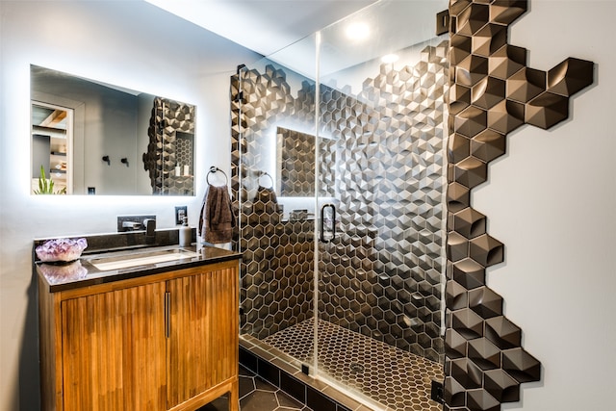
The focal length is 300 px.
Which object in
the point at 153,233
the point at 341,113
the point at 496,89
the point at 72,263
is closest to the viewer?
the point at 496,89

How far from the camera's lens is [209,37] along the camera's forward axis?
7.51 ft

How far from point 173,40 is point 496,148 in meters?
2.15

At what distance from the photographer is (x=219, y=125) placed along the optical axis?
2.40 metres

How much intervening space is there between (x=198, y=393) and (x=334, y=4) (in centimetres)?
247

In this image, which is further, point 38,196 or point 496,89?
point 38,196

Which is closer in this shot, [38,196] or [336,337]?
[38,196]

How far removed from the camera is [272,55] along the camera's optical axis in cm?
244

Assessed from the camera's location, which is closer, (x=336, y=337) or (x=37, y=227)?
(x=37, y=227)

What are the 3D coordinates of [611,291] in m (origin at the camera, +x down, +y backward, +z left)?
(0.28, -0.96, -0.98)

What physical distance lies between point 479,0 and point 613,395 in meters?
1.46

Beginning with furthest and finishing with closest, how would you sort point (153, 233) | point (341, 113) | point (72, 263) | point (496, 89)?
point (341, 113)
point (153, 233)
point (72, 263)
point (496, 89)

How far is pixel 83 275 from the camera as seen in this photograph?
4.03ft

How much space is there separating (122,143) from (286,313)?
5.98 feet

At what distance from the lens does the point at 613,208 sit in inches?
37.4

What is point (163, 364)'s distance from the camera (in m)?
1.41

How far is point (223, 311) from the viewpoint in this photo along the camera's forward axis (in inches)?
64.6

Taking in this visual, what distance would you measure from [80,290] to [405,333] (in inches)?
82.2

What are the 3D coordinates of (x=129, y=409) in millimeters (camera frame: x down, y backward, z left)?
(905, -1313, 792)

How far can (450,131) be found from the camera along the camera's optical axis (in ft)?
4.04

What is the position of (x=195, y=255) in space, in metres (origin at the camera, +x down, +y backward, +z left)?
(0.29, -1.71, 0.65)

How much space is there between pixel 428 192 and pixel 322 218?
789 millimetres

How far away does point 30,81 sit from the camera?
154 cm
